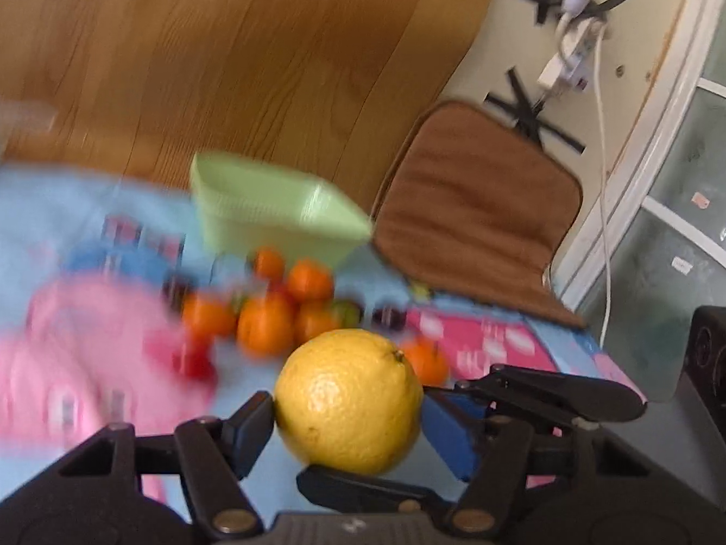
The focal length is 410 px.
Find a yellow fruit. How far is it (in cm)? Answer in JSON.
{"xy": [348, 394], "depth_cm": 13.4}
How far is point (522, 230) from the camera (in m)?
0.635
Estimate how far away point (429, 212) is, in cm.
56.9
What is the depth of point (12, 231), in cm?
23.7
